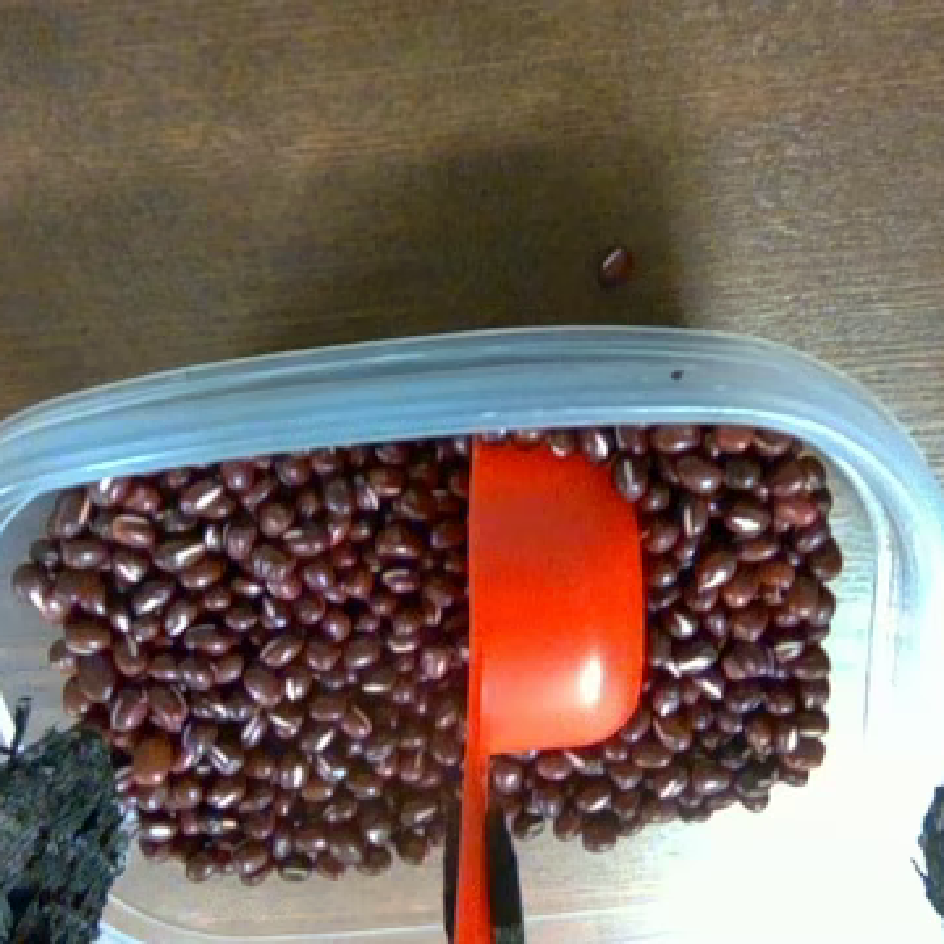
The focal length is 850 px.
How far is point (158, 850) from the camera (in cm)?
16.0
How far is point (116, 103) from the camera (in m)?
0.17
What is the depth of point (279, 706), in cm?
15.4
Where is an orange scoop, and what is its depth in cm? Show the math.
Position in the image: (551, 523)
Edges: (469, 693), (639, 698)
Apparent size = √((639 - 469)² + (698 - 693)²) = 170 px
Real size ≈ 2.9 cm
Depth = focal length · real size / apparent size = 850 · 2.9 / 170 = 14.5 cm
